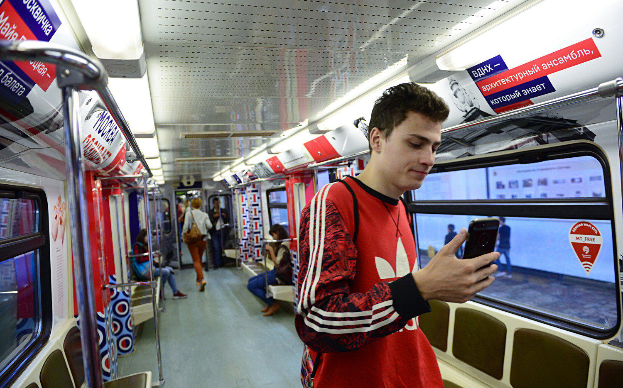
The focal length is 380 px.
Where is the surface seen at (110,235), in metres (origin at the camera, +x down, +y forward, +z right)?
(0.63, 5.66, -3.04)

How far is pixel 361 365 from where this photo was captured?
101cm

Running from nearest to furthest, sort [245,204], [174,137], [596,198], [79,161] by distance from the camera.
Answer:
[79,161] → [596,198] → [174,137] → [245,204]

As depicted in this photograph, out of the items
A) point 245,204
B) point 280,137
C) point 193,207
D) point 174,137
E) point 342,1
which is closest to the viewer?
point 342,1

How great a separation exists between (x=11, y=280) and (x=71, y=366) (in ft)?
2.45

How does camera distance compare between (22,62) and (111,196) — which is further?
(111,196)

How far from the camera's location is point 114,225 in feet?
20.0

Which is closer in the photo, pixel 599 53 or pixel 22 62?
pixel 22 62

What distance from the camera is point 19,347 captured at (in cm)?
246

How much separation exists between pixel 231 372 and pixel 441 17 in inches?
157

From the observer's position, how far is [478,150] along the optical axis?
2.99m

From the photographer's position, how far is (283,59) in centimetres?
211

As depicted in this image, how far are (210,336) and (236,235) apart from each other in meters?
5.84

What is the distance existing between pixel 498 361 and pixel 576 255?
907mm

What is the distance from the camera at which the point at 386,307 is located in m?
0.83

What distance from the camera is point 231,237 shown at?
39.1 feet

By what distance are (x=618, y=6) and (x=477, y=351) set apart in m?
2.37

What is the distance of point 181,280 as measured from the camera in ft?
31.4

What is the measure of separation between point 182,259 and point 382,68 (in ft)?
41.5

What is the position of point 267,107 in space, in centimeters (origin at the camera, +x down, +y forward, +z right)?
(-77, 334, -39)

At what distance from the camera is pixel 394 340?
1.08 m

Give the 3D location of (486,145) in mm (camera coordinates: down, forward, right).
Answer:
(-375, 2896, 1352)
